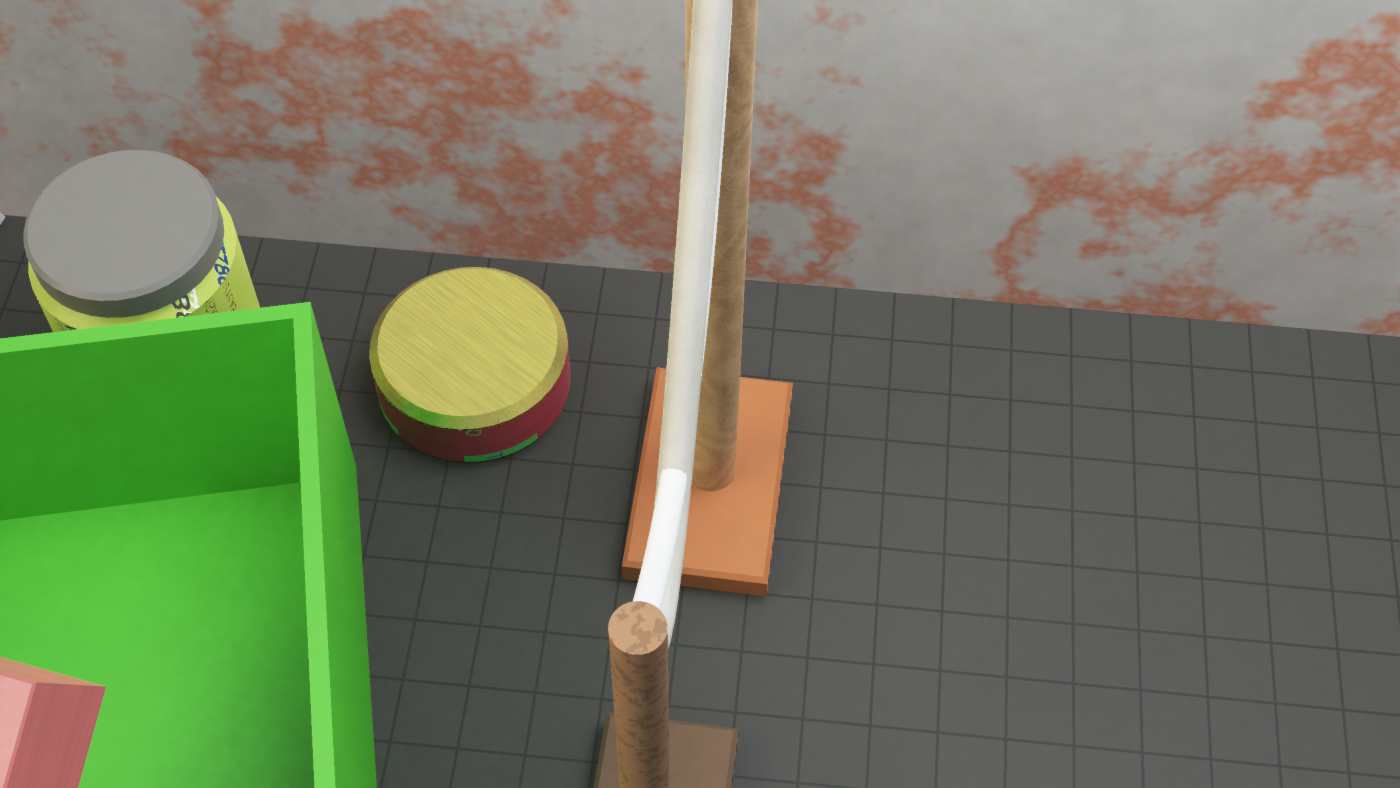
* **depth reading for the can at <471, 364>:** 79.9 cm
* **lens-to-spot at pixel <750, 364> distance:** 84.3 cm
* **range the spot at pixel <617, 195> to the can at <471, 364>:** 51.2 cm
